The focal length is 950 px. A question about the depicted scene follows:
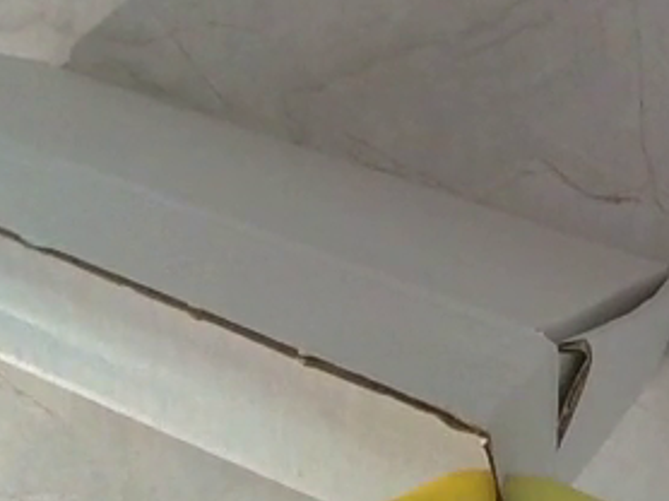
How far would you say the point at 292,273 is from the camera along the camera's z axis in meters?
0.123

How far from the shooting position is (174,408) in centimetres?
11.6

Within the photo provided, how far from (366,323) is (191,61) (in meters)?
0.185

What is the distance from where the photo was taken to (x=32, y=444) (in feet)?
1.038

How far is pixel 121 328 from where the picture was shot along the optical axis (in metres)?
0.117

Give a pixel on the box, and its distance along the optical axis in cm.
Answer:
[330, 290], 11.9 cm

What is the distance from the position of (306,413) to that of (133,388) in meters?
0.024

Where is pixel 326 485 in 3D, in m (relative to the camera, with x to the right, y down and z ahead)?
(-0.001, 0.026, 0.109)

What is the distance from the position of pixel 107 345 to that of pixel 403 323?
35mm

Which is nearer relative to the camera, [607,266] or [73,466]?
[607,266]

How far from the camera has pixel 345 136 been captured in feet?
0.851

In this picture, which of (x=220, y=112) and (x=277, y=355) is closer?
(x=277, y=355)

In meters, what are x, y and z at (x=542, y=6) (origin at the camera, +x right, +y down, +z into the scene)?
(0.052, -0.062, 0.231)

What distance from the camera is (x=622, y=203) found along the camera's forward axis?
0.741 ft

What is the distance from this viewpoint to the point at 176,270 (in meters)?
0.119

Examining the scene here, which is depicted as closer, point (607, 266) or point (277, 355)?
point (277, 355)

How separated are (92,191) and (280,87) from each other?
0.134 meters

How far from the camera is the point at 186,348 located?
0.369ft
